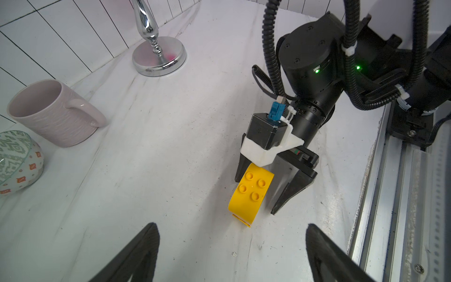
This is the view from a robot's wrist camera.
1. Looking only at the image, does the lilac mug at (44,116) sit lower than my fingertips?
No.
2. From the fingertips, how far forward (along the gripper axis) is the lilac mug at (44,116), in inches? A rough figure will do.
8 in along the approach axis.
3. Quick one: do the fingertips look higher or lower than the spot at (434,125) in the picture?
The fingertips are lower in the picture.
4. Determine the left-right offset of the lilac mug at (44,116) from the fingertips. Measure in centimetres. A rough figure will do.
32 cm left, roughly.
